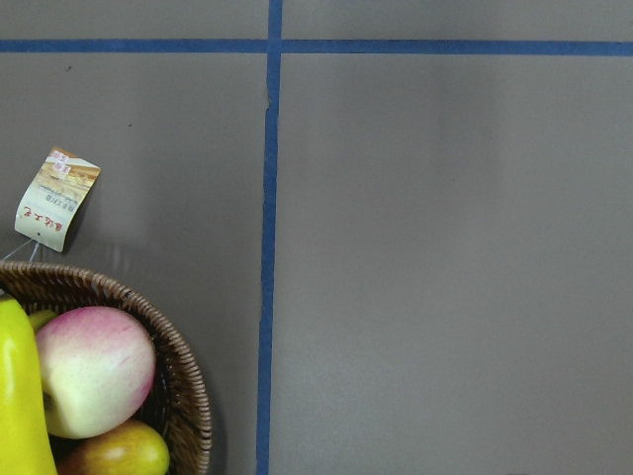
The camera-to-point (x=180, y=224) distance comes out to 14in.
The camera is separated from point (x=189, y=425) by 13in.
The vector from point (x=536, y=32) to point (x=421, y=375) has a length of 10in.
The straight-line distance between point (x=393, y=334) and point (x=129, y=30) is 12in.
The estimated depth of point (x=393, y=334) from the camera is 14in.
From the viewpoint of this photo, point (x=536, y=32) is 13in away.
